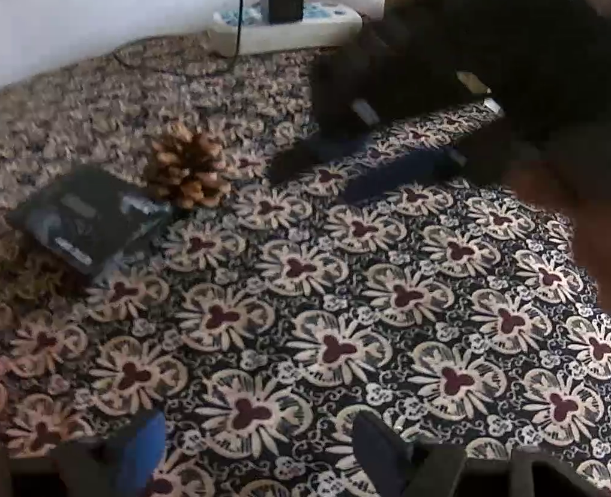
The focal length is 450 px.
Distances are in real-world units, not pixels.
- pixel x=88, y=300 / pixel x=448, y=219 distance: 0.200 m
- depth order pixel x=427, y=404 vs the flowery cloth counter @ x=311, y=295 - farther: the flowery cloth counter @ x=311, y=295
- estimated depth of the dark shiny packet @ x=89, y=223: 0.209 m
- pixel x=448, y=219 observed depth: 0.251 m
- farther one between the brown pine cone @ x=188, y=168 and pixel x=422, y=420: the brown pine cone @ x=188, y=168
- pixel x=131, y=287 camera range: 0.207 m
